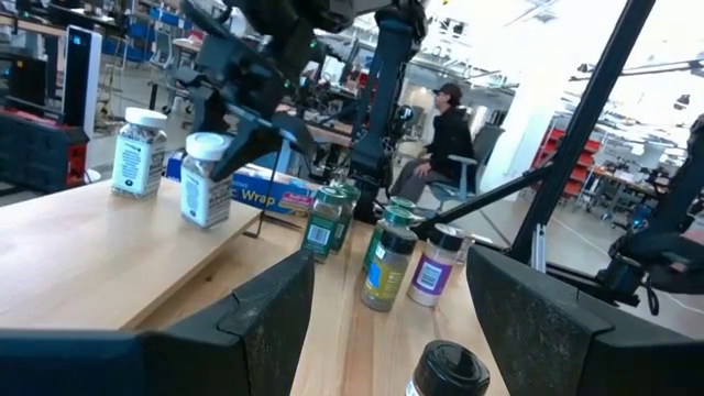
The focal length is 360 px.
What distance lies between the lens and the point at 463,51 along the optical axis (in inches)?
178.19

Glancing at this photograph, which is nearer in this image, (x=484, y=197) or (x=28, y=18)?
(x=484, y=197)

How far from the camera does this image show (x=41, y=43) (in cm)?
284.6

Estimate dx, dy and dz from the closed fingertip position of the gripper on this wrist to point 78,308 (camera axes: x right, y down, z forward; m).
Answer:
(-0.212, 0.060, 0.149)

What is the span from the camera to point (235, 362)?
5.5cm

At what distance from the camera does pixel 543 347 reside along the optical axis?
6.9 cm

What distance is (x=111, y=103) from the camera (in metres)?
3.742

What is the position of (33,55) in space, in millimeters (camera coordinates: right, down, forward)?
(-2525, -1147, 2779)

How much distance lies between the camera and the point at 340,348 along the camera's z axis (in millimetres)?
368

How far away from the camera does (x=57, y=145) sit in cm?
191.9

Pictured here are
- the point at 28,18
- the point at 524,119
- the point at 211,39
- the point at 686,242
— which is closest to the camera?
the point at 211,39

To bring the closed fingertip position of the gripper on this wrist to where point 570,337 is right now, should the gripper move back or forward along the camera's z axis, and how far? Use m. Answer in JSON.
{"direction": "back", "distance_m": 0.048}

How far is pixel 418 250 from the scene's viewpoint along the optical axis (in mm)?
697

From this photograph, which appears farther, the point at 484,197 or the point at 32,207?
the point at 484,197

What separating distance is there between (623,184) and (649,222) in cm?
464.6

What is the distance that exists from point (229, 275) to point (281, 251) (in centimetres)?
10.7

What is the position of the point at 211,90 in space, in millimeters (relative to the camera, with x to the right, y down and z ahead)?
(-160, -124, 398)

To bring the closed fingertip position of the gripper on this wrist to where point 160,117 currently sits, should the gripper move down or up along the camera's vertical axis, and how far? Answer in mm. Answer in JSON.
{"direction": "up", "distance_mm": 125}

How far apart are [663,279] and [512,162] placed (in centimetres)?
389.2

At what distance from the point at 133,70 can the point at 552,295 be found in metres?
4.961

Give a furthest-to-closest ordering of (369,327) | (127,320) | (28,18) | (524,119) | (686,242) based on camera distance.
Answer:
(524,119) → (28,18) → (686,242) → (369,327) → (127,320)

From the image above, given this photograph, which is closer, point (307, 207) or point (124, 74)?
point (307, 207)

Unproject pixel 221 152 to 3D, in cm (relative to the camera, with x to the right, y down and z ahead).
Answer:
(-14.4, -5.3, 38.6)

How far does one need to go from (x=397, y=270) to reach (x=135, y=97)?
466.4 cm

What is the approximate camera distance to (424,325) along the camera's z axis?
45.3 cm

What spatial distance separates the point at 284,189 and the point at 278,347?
605 mm

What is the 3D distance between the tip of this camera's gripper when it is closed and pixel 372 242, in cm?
42.9
